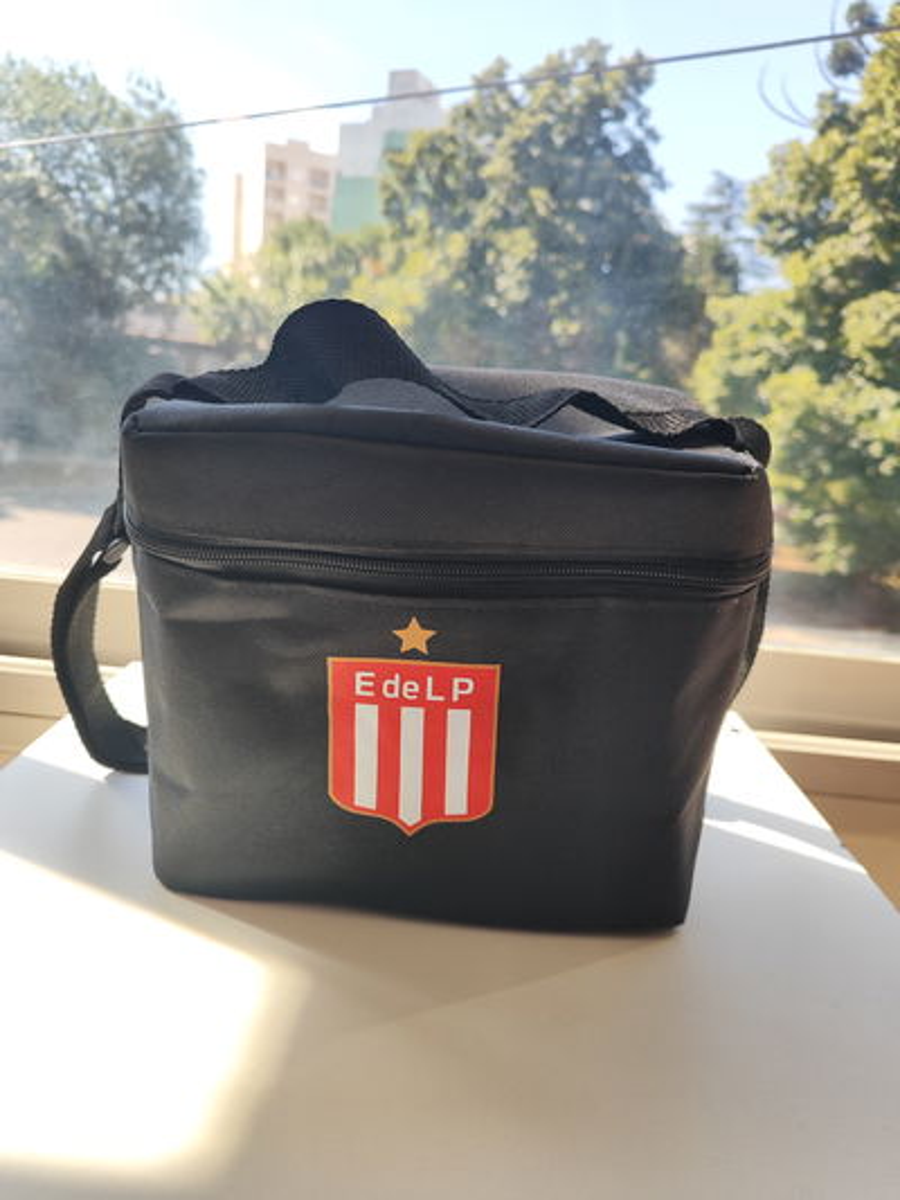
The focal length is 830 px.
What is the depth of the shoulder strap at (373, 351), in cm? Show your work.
Opposite edges: (87, 751), (756, 423)
True span: about 37.1 cm
Apparent span = sqrt((756 - 87)^2 + (751 - 423)^2) = 745 px
Depth = focal length * true span / apparent span = 830 * 37.1 / 745 = 41.3 cm
